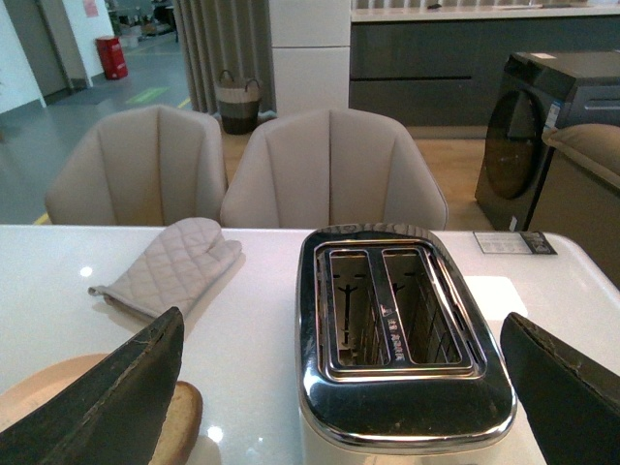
1. Find the real distance, not the image one, between the bread at 179,421 and the toaster at 397,330. Report lengths in metres. A rough figure will do. Answer in a sentence.
The vector from the bread at 179,421 to the toaster at 397,330 has a length of 0.24m.
2. Which is closest to the camera between the toaster at 397,330 and the bread at 179,421? Answer in a sentence.
In this photo, of the toaster at 397,330 and the bread at 179,421, the one closer to the camera is the toaster.
3. Is the camera more than 0.2m away from the surface at 389,256? (yes/no)
yes
4. Of the surface at 133,356 and the surface at 214,272, which has the smaller depth? Answer in a sentence.
Of the surface at 133,356 and the surface at 214,272, nearest the camera position is the surface at 133,356.
5. For the log: distance between the surface at 133,356 and the surface at 389,256? Report lengths in metres. A rough figure will do. Answer in a sentence.
The Euclidean distance from the surface at 133,356 to the surface at 389,256 measures 0.34m.
